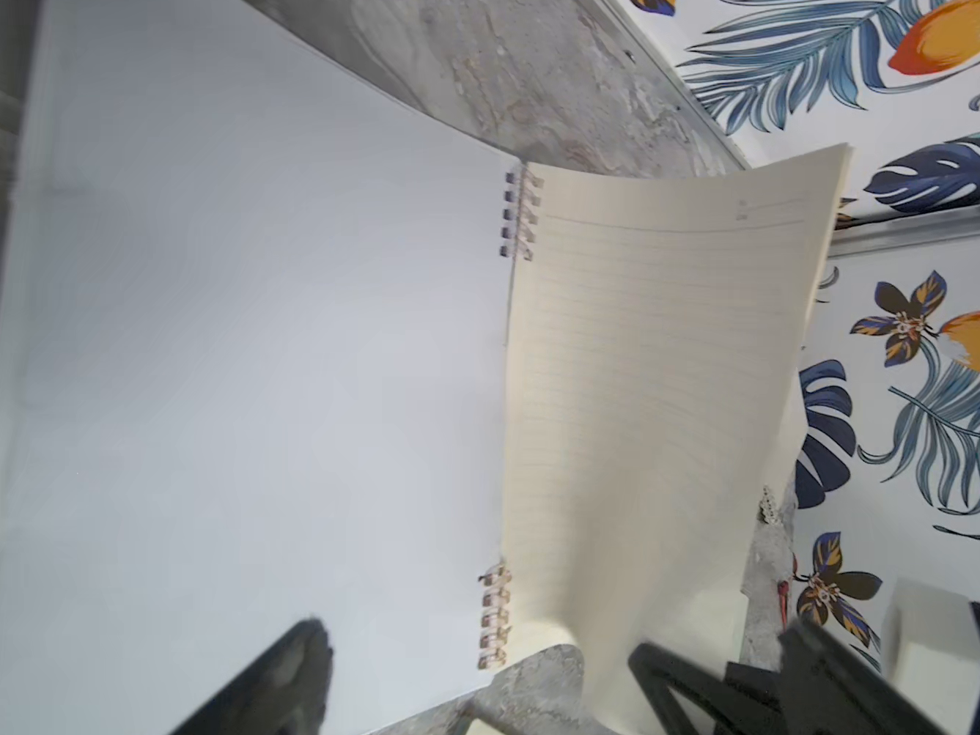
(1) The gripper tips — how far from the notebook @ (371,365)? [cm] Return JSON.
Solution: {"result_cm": 15.3}
